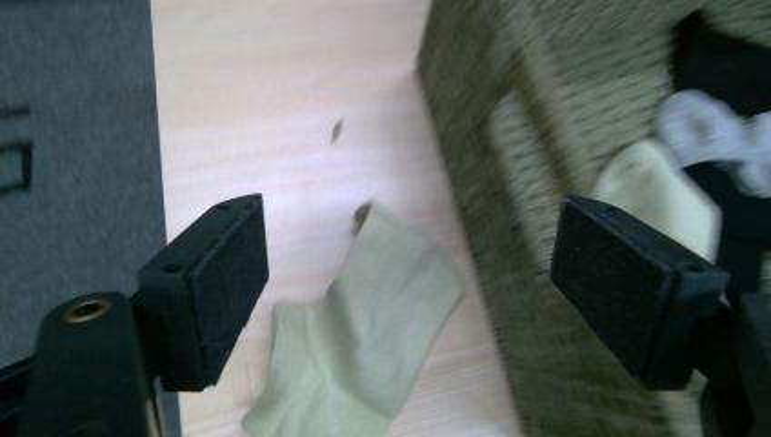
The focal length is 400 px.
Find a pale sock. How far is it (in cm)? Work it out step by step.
Location: (355, 339)
Edges: (283, 304), (415, 374)
Span in the image = sqrt((415 - 283)^2 + (374 - 304)^2) = 149 px
Real span: about 8.6 cm
Depth = focal length * real span / span in the image = 400 * 8.6 / 149 = 23.1 cm
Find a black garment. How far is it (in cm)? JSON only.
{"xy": [720, 64], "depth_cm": 30.3}
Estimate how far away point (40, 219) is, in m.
0.836
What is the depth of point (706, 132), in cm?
26.5
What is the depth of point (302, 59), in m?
0.282
